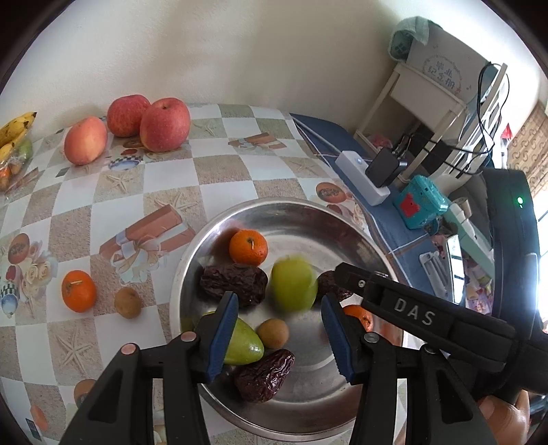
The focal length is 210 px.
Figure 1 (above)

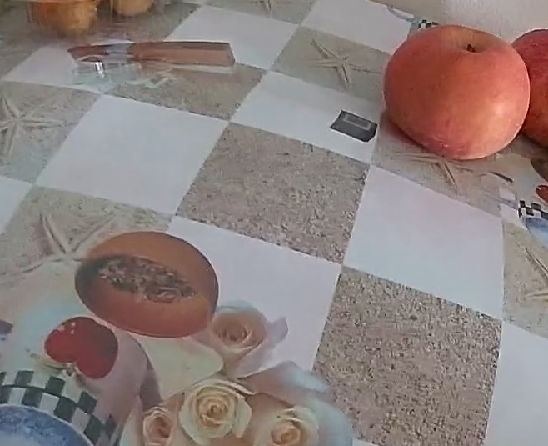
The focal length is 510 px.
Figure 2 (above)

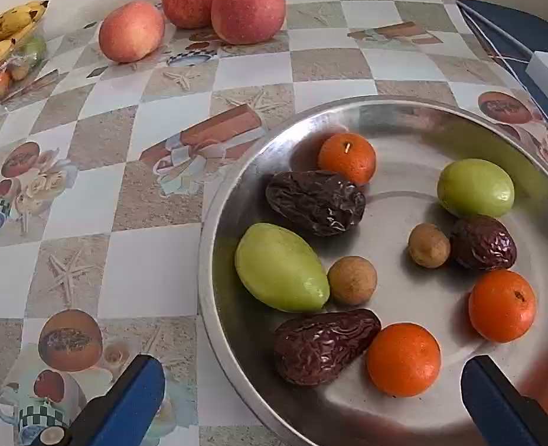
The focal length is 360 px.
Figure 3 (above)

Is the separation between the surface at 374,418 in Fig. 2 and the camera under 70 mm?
No
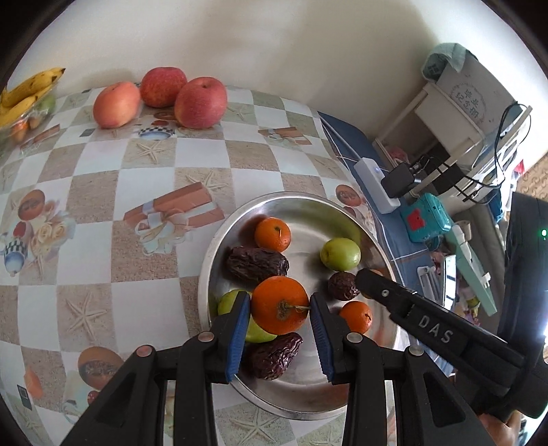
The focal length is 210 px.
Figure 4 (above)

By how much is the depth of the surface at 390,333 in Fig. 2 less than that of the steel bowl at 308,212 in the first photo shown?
53 mm
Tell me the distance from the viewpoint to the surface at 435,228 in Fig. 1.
359 mm
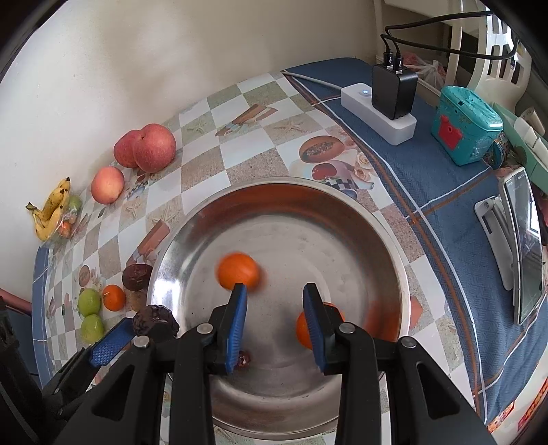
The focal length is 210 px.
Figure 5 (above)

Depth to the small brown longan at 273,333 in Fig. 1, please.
151 mm
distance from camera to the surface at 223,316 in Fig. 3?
159 mm
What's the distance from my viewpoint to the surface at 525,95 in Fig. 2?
216 mm
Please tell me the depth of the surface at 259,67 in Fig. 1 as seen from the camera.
313 mm
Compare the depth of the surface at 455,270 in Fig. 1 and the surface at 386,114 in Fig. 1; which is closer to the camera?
The surface at 455,270 in Fig. 1
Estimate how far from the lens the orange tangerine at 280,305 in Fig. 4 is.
107 mm
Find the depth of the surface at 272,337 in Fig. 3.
174 mm
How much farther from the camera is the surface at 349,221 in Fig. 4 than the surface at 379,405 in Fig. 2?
88 mm
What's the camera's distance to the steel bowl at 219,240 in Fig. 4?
162 mm
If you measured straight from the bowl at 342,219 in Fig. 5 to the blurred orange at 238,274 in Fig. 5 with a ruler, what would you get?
99 mm
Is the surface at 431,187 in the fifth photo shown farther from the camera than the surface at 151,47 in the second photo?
No
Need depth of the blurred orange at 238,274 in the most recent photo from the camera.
175 mm
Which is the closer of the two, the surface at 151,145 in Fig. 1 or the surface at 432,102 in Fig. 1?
The surface at 151,145 in Fig. 1
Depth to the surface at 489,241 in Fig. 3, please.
165 mm
